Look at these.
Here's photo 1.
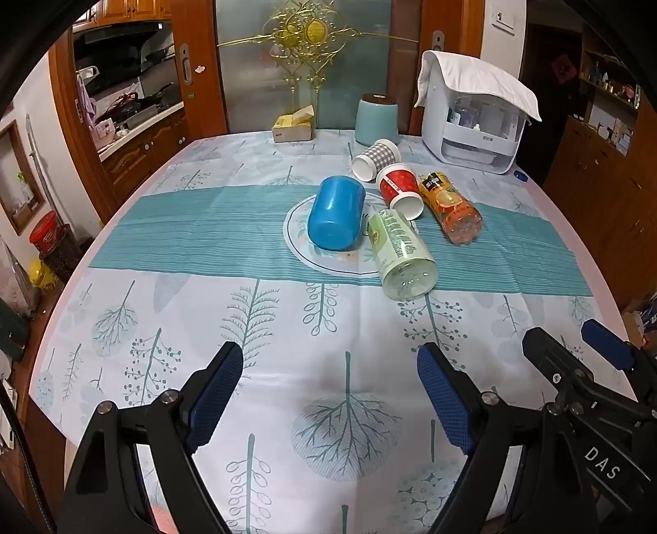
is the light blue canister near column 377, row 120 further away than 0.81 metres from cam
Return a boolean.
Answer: False
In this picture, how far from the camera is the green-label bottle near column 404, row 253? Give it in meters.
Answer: 0.250 metres.
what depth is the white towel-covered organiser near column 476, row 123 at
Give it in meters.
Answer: 0.454 metres.
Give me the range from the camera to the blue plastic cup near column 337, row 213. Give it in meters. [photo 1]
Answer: 0.307 metres.
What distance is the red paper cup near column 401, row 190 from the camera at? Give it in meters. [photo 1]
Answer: 0.351 metres.
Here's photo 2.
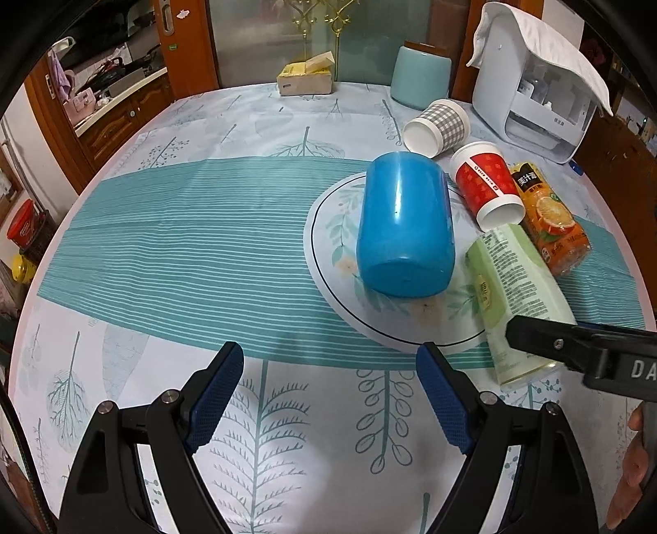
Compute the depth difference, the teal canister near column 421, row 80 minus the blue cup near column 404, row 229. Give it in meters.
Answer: 0.178 metres.
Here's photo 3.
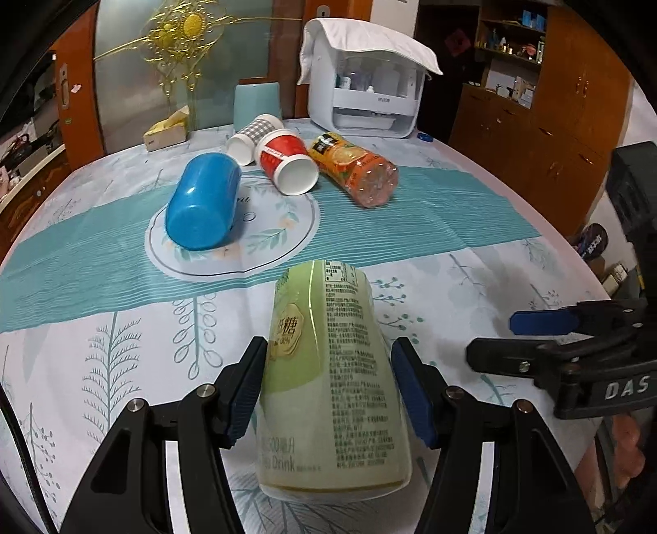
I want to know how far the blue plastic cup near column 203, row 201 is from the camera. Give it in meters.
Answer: 0.190 metres.
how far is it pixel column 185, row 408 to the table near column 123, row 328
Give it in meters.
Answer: 0.150 metres.
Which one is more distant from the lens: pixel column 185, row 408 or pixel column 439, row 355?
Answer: Pixel column 439, row 355.
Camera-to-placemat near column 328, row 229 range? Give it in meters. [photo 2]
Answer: 0.215 metres.
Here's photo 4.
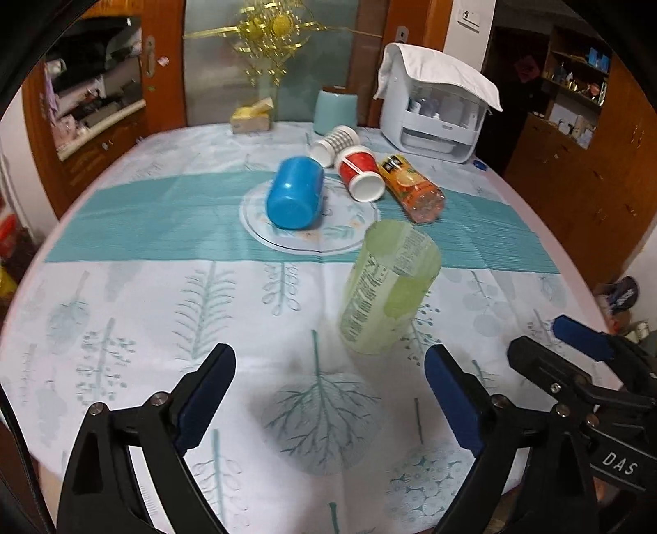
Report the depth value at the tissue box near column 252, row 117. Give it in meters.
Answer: 0.534 metres.
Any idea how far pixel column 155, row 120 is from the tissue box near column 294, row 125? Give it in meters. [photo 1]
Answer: 1.375 metres.
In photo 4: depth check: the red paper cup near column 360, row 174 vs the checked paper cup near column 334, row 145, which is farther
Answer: The checked paper cup.
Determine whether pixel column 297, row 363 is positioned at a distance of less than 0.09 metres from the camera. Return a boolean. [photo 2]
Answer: False
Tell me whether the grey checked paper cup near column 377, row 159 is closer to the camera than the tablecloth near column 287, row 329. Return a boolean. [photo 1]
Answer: False
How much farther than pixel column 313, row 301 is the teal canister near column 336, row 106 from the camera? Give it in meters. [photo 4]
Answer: 0.260 metres.
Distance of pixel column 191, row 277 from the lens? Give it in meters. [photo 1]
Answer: 0.309 metres.
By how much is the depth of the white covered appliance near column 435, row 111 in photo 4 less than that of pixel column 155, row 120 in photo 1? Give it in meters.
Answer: 0.650 metres.
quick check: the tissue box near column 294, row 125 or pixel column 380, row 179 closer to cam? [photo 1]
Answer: Pixel column 380, row 179.
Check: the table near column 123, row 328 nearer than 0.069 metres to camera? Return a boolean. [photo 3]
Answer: False
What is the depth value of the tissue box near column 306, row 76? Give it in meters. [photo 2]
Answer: 0.359 metres.
